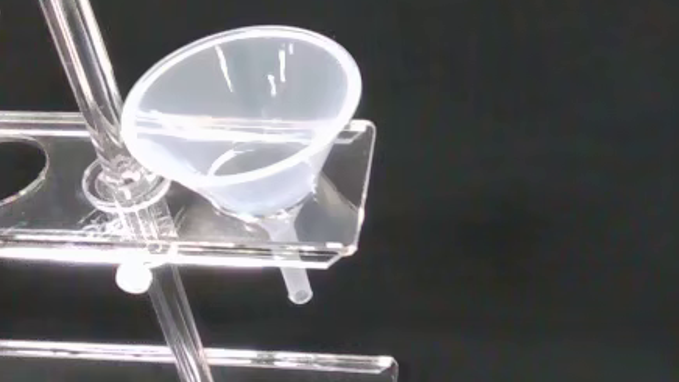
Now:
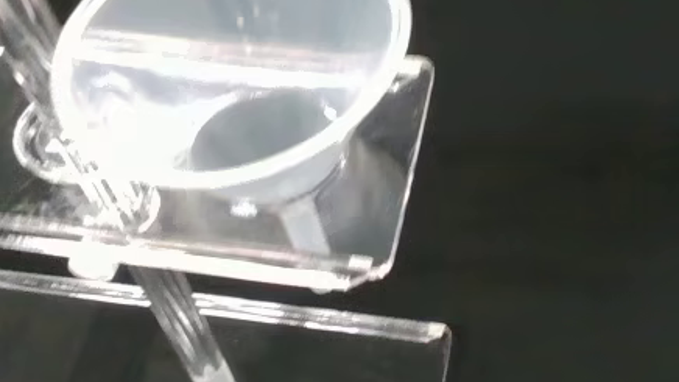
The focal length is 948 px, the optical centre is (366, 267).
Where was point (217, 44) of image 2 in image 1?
[225, 116]
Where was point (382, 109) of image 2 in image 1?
[339, 156]
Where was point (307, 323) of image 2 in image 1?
[280, 363]
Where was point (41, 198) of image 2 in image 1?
[104, 220]
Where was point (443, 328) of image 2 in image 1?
[391, 360]
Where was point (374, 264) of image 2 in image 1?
[344, 245]
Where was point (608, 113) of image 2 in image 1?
[512, 200]
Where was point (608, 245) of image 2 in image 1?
[518, 296]
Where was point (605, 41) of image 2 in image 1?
[506, 148]
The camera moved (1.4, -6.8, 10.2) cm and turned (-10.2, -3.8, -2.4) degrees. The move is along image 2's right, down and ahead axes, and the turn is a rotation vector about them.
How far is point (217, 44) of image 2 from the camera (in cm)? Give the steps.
In image 1: (225, 116)
Lens distortion: small
Corrected for the turn = (225, 116) rotated by (10.2, 3.8, 2.4) degrees = (294, -67)
Parallax in y = -67 - 44 = -111 px
Pixels from centre = -67 - 267 = -334 px
Depth = (focal length * move down - pixels from centre * move ahead) / parallax = (948 * (-6.8) - (-334) * 10.2) / (-111) = (-6446.4 - (-3406.8)) / (-111) = -3039.6 / (-111) = 27.4 cm
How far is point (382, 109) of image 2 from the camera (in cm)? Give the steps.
In image 1: (339, 156)
Lens distortion: small
Corrected for the turn = (339, 156) rotated by (10.2, 3.8, 2.4) degrees = (411, -20)
Parallax in y = -20 - 109 = -129 px
Pixels from centre = -20 - 267 = -287 px
Depth = (focal length * move down - pixels from centre * move ahead) / parallax = (948 * (-6.8) - (-287) * 10.2) / (-129) = (-6446.4 - (-2927.4)) / (-129) = -3519 / (-129) = 27.3 cm
